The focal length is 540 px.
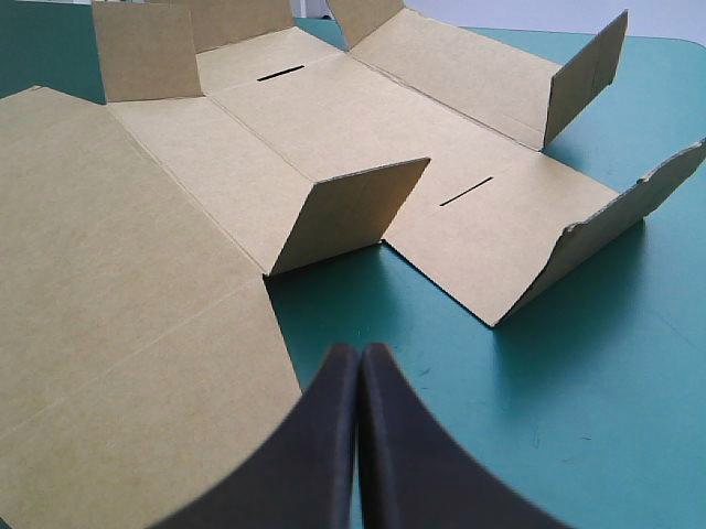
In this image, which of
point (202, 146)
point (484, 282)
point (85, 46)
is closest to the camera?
point (484, 282)

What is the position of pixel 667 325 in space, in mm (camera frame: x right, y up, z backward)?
(196, -54, -341)

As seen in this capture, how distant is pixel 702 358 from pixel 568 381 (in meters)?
0.085

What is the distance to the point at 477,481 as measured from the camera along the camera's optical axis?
7.0 centimetres

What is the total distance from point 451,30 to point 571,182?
24.7 cm

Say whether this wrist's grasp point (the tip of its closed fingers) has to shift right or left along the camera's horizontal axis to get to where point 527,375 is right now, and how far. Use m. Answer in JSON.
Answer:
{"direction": "right", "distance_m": 0.099}

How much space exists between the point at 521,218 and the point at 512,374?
0.145m

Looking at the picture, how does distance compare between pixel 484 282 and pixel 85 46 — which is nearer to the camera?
pixel 484 282

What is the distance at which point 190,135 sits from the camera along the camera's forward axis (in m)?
0.487

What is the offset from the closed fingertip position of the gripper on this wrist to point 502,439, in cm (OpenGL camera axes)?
(7.6, -7.1, -15.9)

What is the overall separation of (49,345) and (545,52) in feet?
1.979

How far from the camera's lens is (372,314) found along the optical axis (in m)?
0.343

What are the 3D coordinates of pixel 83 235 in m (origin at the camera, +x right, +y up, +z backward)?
(-0.187, 0.003, -0.384)

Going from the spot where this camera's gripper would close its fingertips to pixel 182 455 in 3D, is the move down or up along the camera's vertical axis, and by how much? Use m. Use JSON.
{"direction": "down", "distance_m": 0.075}

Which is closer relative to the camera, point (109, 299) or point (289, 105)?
point (109, 299)

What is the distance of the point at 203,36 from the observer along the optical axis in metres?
0.617

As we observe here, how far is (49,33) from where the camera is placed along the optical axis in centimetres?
66.0

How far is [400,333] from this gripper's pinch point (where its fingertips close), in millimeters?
214

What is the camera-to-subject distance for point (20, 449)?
0.889ft

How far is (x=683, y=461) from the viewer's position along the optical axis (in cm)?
27.5

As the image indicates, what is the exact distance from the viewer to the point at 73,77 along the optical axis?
1.891 feet

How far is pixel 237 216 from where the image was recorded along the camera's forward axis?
1.331 ft

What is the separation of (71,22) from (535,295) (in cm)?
65.3

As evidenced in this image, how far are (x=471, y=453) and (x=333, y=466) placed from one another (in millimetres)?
226

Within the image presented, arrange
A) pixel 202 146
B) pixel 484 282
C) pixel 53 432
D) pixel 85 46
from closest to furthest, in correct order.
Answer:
1. pixel 53 432
2. pixel 484 282
3. pixel 202 146
4. pixel 85 46

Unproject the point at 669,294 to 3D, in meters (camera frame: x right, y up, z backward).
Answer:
(0.208, -0.037, -0.361)

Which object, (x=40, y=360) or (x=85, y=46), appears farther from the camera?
(x=85, y=46)
